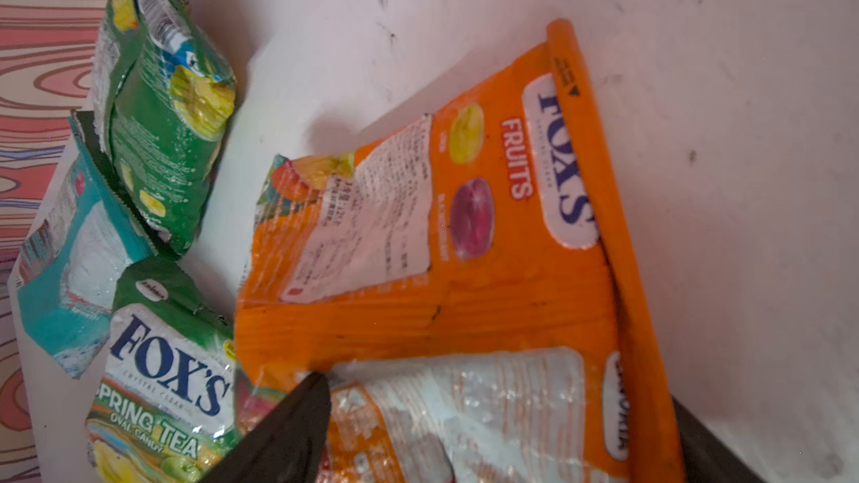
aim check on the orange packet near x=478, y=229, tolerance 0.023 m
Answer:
No
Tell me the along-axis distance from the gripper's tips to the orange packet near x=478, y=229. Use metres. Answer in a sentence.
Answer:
Projected onto the approach axis, the distance from the fingertips to the orange packet near x=478, y=229 comes to 0.013 m.
